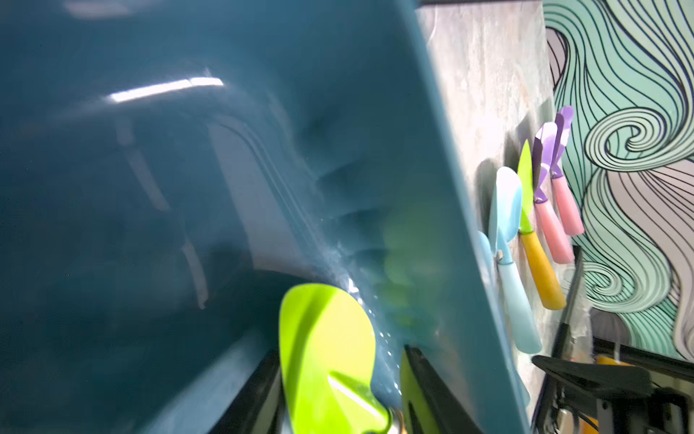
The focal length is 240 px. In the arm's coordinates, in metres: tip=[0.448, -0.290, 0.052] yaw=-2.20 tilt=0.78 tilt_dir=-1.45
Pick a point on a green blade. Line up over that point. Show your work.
Green blade: pixel (326, 337)
Where the gripper would land: (324, 342)
Gap right in the image ≈ 0.002 m
Gap up in the image ≈ 0.000 m
Image right, in the arm's axes = (cos(yaw), sin(yaw)) = (cos(-2.20), sin(-2.20)) = (-0.589, -0.808)
Image up, in the arm's axes = (-sin(yaw), cos(yaw)) = (0.808, -0.589)
Move = gap right × image right + gap up × image up = 0.002 × (-0.589, -0.808) + 0.000 × (0.808, -0.589) = (-0.001, -0.002) m
New position = tip + move = (0.448, -0.290) + (-0.001, -0.002) = (0.447, -0.292) m
Length of the move = √((-0.001)² + (-0.002)²) = 0.002 m
Already lined up (within 0.02 m)? 0.002 < 0.02, so yes
